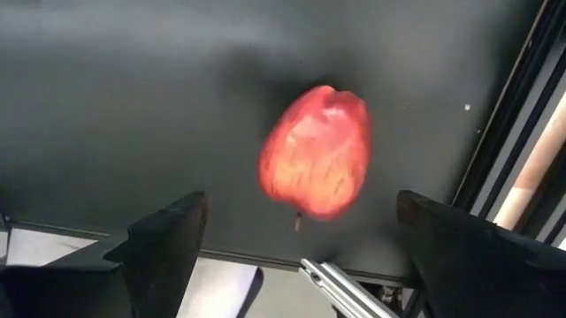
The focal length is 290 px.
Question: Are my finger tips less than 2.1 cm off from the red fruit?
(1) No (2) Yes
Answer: 1

